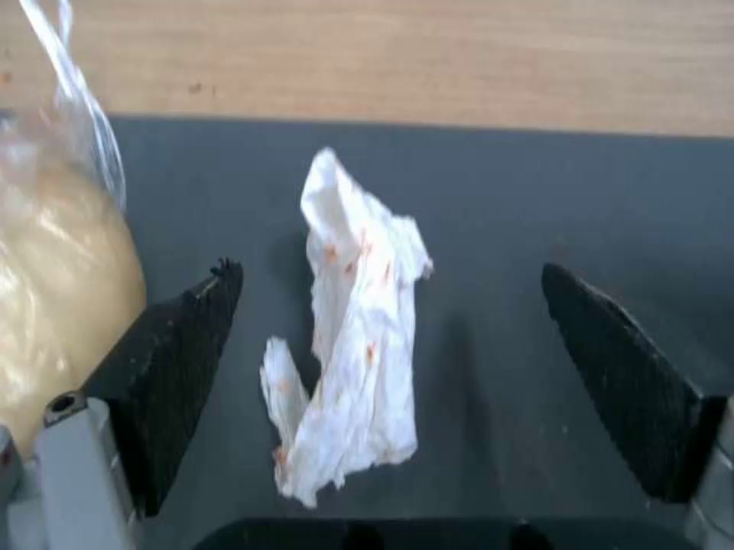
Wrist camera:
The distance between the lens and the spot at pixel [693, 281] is nineteen centimetres.
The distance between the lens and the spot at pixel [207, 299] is ten centimetres.
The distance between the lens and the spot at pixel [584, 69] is twenty-six centimetres.
